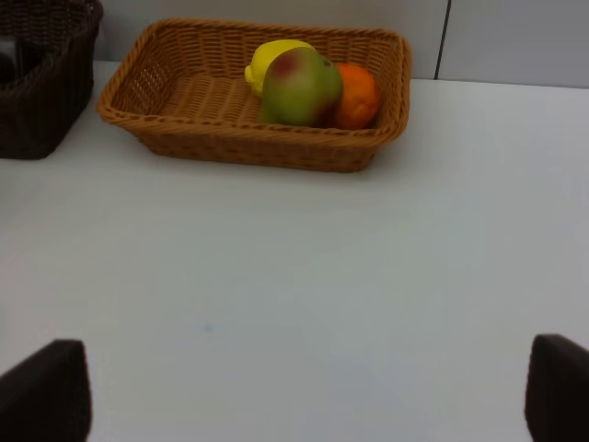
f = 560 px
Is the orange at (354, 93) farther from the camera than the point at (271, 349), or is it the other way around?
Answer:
orange at (354, 93)
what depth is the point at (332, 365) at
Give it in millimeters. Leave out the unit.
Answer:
426
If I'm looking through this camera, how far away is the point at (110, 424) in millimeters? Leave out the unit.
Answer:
396
